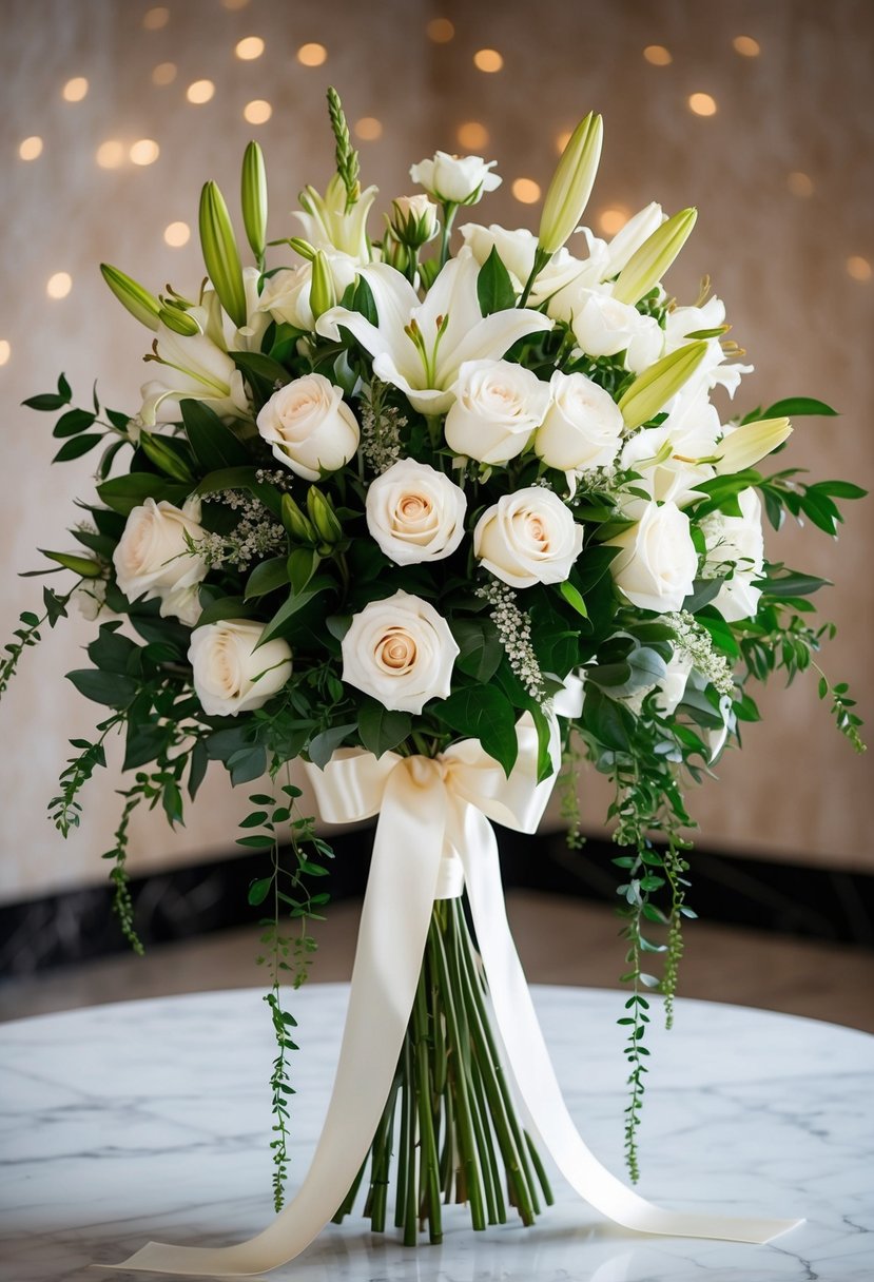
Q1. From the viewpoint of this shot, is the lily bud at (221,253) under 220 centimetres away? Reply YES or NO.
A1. YES

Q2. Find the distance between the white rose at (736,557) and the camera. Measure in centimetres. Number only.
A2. 138.5

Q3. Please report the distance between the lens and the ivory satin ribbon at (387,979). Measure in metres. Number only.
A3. 1.344

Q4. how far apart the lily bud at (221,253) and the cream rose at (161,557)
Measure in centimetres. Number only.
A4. 19.3

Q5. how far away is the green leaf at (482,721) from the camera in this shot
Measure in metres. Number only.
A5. 1.291

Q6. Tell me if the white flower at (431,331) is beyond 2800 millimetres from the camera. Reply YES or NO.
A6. NO

